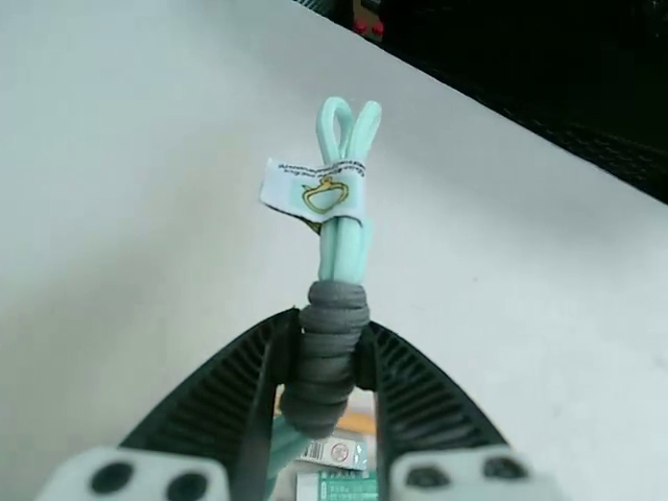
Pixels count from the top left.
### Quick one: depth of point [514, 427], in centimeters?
About 31.5 centimeters from the camera.

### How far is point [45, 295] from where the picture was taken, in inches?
Close to 12.9 inches.

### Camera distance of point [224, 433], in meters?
It's about 0.086 meters away.

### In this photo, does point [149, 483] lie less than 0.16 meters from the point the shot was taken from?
Yes.

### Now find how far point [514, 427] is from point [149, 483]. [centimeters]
Around 29.9 centimeters, point to point.

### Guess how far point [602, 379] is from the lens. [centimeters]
Roughly 32.9 centimeters from the viewpoint.

